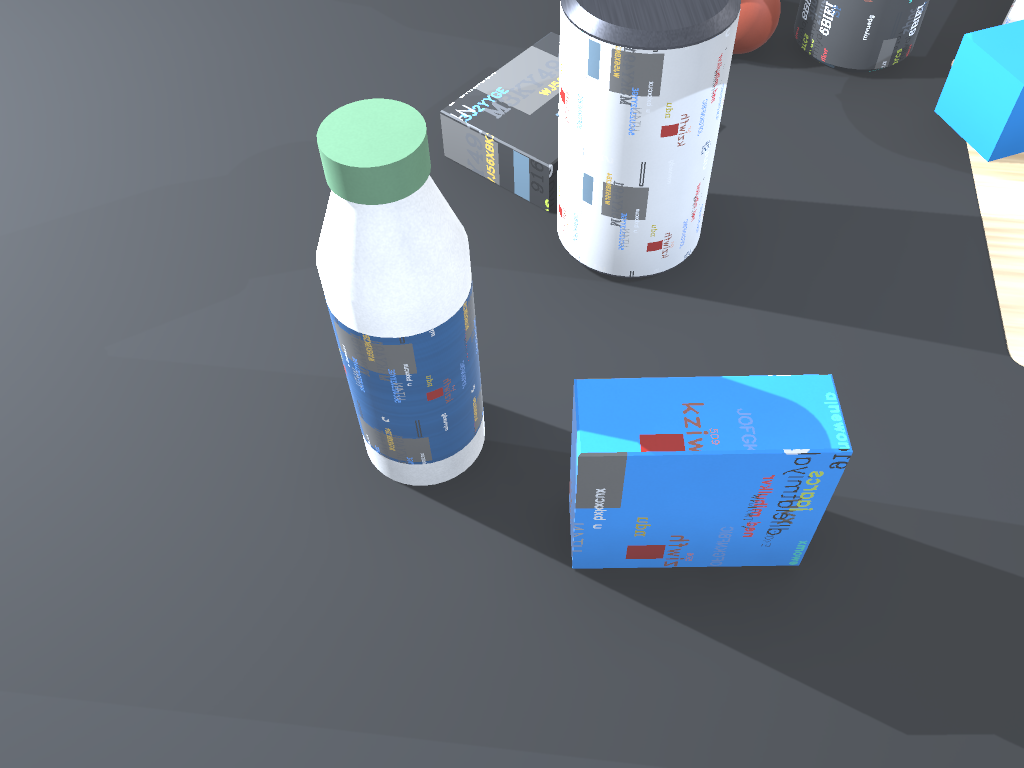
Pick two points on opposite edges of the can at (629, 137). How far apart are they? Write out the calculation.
Physical size ≈ 6.3 cm
Opposite edges: (558, 137), (716, 139)
Size in the image = √((716 - 558)² + (139 - 137)²) = 158 px
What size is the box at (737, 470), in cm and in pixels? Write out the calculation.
Physical size ≈ 8.3 cm
Opposite edges: (570, 473), (844, 469)
Size in the image = √((844 - 570)² + (473 - 469)²) = 274 px
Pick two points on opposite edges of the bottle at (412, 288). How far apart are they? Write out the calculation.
Physical size ≈ 4.5 cm
Opposite edges: (329, 310), (470, 273)
Size in the image = √((470 - 329)² + (310 - 273)²) = 146 px
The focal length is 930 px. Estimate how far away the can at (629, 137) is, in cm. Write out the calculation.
Distance from the camera = focal length · physical size / size in the image = 930 · 6.3 / 158 = 37.1 cm
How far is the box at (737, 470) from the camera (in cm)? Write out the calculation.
Distance from the camera = focal length · physical size / size in the image = 930 · 8.3 / 274 = 28.2 cm
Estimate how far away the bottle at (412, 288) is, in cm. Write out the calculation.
Distance from the camera = focal length · physical size / size in the image = 930 · 4.5 / 146 = 28.7 cm
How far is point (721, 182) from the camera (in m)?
0.46
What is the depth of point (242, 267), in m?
0.43
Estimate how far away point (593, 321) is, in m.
0.41
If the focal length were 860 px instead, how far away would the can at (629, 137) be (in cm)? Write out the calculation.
Distance from the camera = focal length · physical size / size in the image = 860 · 6.3 / 158 = 34.3 cm
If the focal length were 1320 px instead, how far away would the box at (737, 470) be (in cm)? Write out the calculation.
Distance from the camera = focal length · physical size / size in the image = 1320 · 8.3 / 274 = 40.0 cm
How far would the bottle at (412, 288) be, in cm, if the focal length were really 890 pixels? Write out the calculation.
Distance from the camera = focal length · physical size / size in the image = 890 · 4.5 / 146 = 27.4 cm
